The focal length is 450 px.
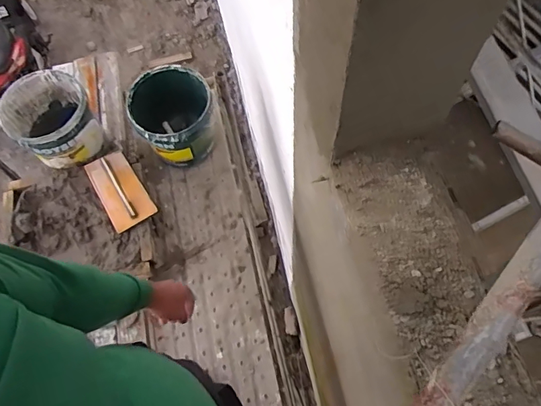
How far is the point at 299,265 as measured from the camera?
204.2 cm

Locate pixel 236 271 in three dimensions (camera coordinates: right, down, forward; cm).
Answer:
(-12.6, 25.6, 167.8)

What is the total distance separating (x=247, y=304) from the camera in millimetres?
1602

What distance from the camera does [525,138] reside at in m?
1.142

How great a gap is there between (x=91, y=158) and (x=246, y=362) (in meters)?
0.975

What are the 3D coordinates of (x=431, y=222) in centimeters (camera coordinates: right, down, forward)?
(29.5, 3.6, 82.3)

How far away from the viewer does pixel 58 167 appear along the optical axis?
5.601 feet

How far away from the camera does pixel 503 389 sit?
707mm

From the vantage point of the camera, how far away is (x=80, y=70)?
2065 mm

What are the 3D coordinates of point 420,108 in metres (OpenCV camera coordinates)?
(0.274, -0.172, 0.822)

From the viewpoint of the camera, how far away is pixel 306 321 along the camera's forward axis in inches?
78.50

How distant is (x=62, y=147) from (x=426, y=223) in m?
1.324

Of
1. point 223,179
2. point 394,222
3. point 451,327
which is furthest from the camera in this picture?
point 223,179

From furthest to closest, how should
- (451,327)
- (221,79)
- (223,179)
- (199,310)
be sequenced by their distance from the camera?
(221,79) > (223,179) > (199,310) > (451,327)

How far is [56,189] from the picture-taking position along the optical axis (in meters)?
1.678

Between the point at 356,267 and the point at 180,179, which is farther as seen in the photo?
the point at 180,179

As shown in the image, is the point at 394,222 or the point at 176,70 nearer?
the point at 394,222

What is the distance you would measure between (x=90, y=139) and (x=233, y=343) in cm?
92.4

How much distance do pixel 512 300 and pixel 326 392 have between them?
156.8 cm

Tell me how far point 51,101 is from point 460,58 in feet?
5.042

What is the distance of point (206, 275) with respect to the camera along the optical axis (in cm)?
166.7

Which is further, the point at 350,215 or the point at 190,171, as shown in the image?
the point at 190,171

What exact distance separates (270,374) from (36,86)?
52.52 inches
